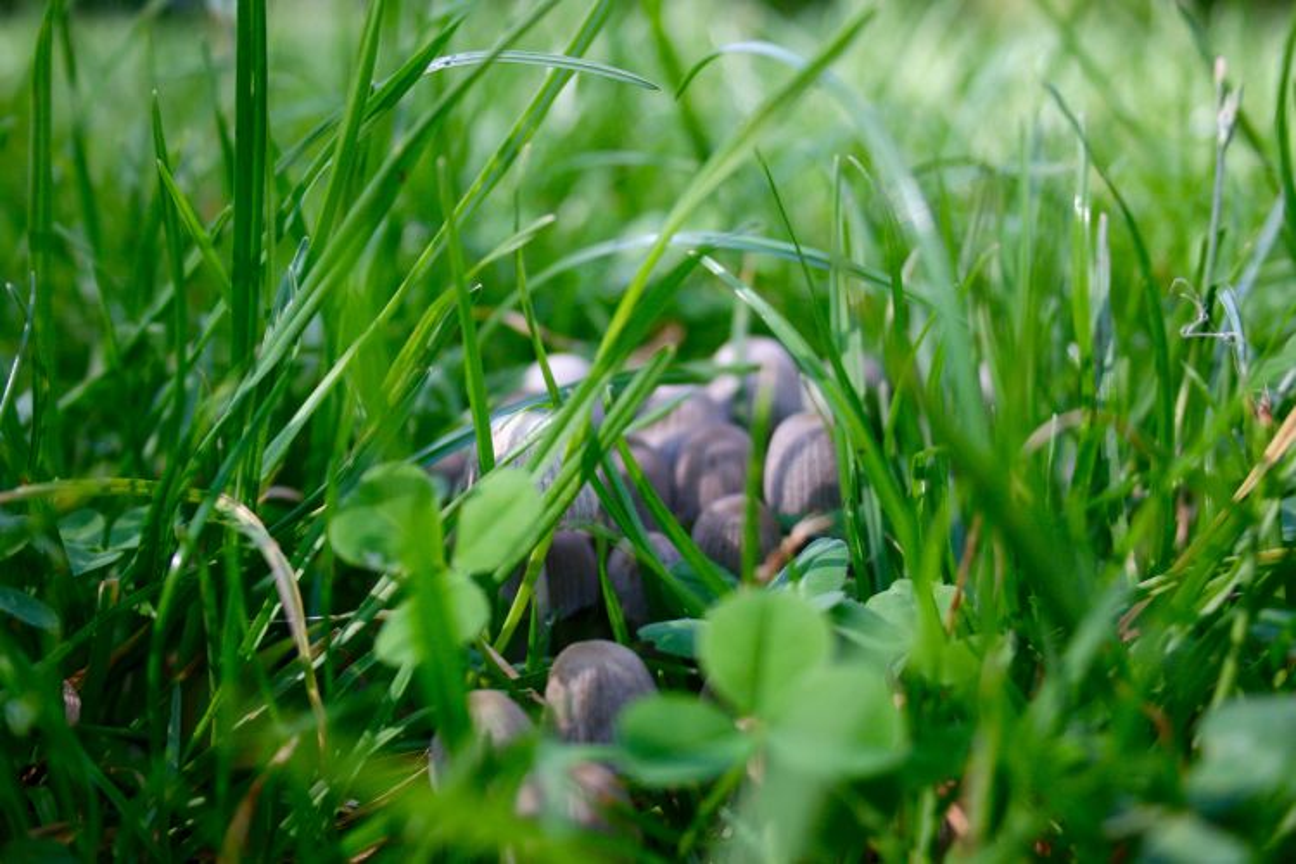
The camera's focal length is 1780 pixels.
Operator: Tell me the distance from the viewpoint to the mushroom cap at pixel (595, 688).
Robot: ~31.0 centimetres
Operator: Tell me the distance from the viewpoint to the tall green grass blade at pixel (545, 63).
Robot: ~35.8 centimetres
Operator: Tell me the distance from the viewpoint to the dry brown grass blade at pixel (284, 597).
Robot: ~29.9 centimetres
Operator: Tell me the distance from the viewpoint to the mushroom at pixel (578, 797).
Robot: ~28.3 centimetres
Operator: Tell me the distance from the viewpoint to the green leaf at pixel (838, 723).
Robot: ~26.0 centimetres
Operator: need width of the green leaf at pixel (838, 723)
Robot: ~1.9 centimetres
